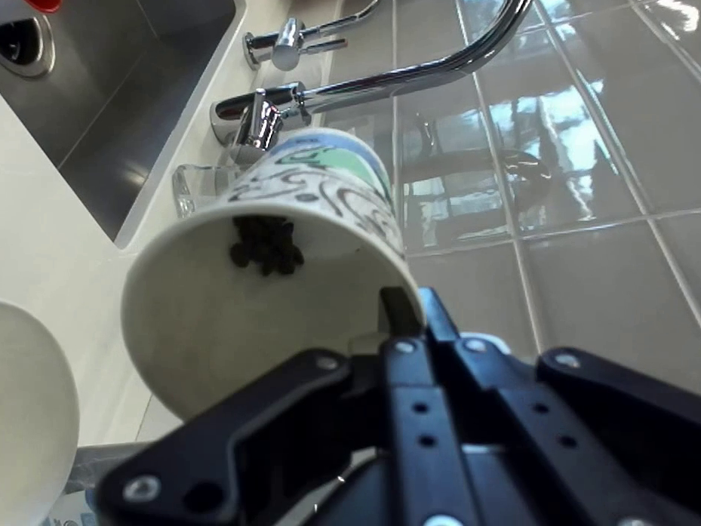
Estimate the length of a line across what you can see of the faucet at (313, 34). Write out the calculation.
Physical size: about 19.5 cm
Edge pixels: (246, 60), (371, 13)
Apparent size = sqrt((371 - 246)^2 + (60 - 13)^2) = 134 px
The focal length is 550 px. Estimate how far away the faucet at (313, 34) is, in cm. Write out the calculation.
Distance from the camera = focal length * physical size / apparent size = 550 * 19.5 / 134 = 80.0 cm
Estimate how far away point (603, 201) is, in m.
0.48
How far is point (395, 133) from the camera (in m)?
0.65
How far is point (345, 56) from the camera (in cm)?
82.3
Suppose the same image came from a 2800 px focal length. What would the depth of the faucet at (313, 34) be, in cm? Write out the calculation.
Distance from the camera = focal length * physical size / apparent size = 2800 * 19.5 / 134 = 407.5 cm
